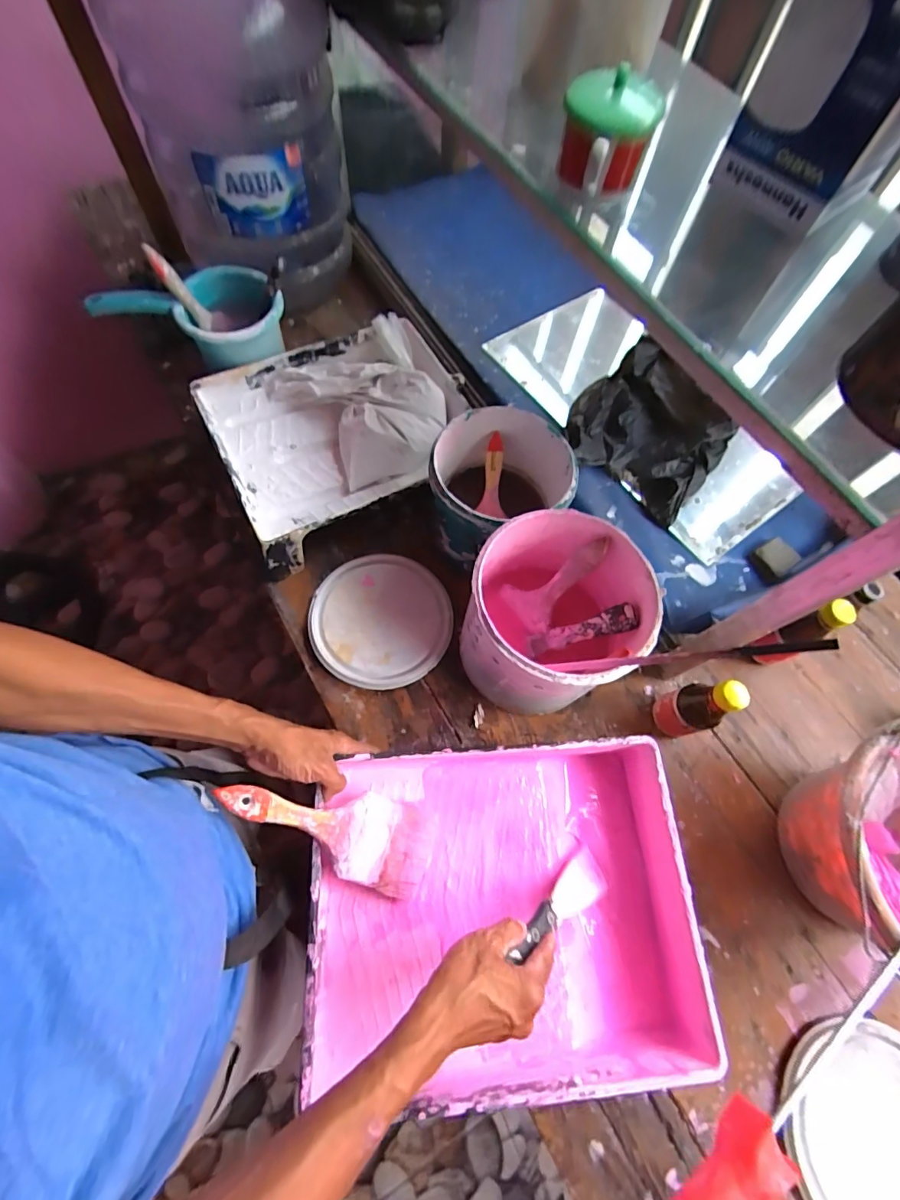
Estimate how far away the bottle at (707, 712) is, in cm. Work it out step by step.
Edge pixels: (652, 719), (750, 695)
Actual size across the view ≈ 11.4 cm
Apparent size = √((750 − 652)² + (719 − 695)²) = 101 px
Focal length ≈ 480 px
Distance from the camera = focal length × actual size / apparent size = 480 × 11.4 / 101 = 54.2 cm
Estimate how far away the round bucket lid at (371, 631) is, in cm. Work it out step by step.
Edge pixels: (306, 625), (454, 624)
Actual size across the view ≈ 19.0 cm
Apparent size = √((454 − 306)² + (625 − 624)²) = 148 px
Distance from the camera = focal length × actual size / apparent size = 480 × 19.0 / 148 = 61.6 cm
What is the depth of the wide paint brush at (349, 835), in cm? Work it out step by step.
Edge pixels: (213, 790), (423, 872)
Actual size across the view ≈ 20.6 cm
Apparent size = √((423 − 213)² + (872 − 790)²) = 225 px
Distance from the camera = focal length × actual size / apparent size = 480 × 20.6 / 225 = 43.9 cm
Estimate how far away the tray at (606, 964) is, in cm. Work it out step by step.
Edge pixels: (306, 983), (712, 983)
Actual size across the view ≈ 40.0 cm
Apparent size = 712 − 306 = 406 px
Distance from the camera = focal length × actual size / apparent size = 480 × 40.0 / 406 = 47.3 cm
